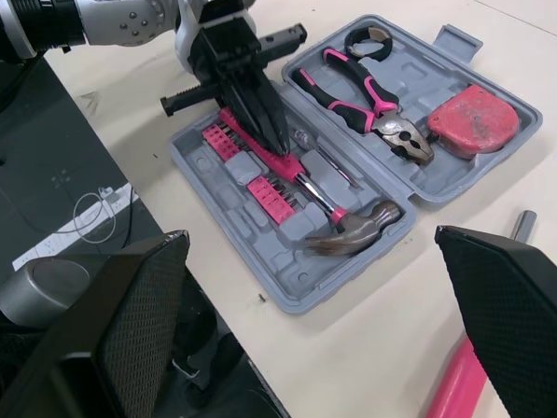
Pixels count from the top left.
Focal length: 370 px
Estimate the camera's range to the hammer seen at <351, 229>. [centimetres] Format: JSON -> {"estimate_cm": 26.8}
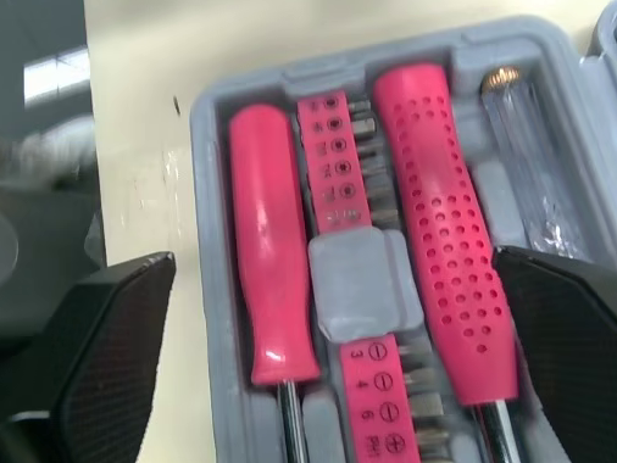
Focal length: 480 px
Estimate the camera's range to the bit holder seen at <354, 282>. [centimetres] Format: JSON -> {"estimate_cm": 14.2}
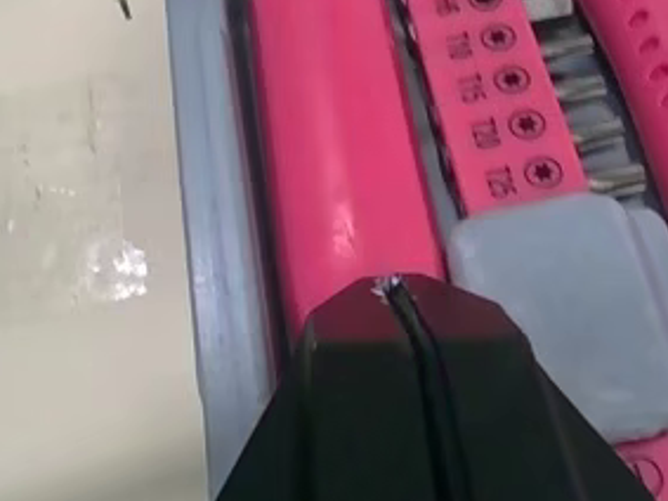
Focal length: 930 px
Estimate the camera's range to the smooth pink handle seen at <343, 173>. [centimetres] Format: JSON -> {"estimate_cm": 12.0}
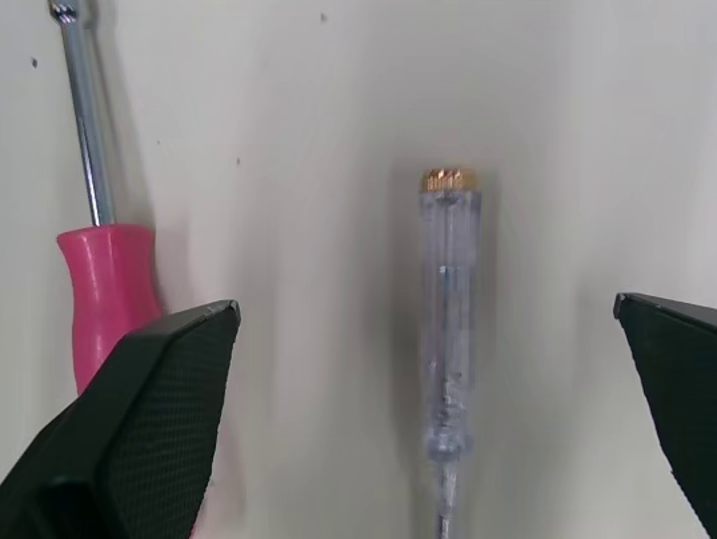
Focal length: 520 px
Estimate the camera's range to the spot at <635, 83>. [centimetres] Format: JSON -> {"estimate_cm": 12.5}
